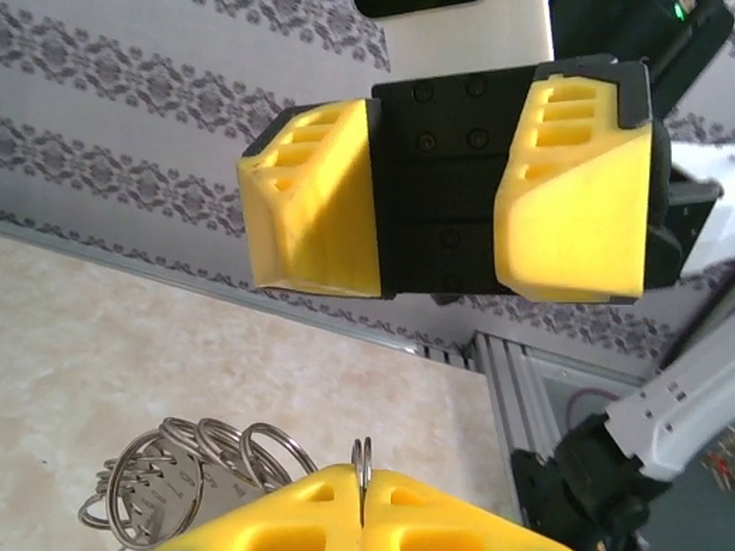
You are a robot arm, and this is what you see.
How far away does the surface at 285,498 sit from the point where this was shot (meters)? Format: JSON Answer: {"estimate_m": 0.078}
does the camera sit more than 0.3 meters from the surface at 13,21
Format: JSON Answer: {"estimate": true}
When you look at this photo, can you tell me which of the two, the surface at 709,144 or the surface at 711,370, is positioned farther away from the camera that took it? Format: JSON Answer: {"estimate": "surface at 709,144"}
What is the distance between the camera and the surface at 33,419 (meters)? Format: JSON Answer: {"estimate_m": 0.475}
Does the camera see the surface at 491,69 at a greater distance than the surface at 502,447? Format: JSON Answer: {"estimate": false}
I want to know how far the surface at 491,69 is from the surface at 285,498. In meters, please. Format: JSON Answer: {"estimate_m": 0.138}
